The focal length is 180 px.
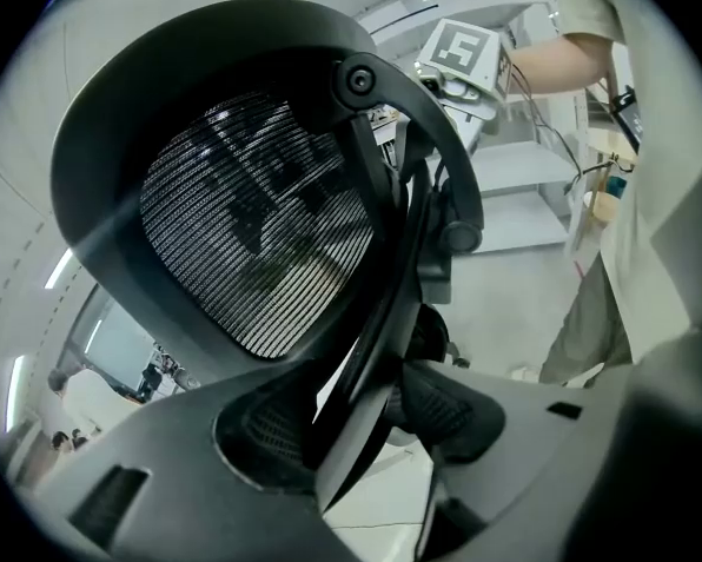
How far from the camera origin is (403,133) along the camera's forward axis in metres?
0.190

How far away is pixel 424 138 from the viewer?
0.192 meters

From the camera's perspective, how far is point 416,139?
194mm

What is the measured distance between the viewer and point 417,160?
8.39 inches
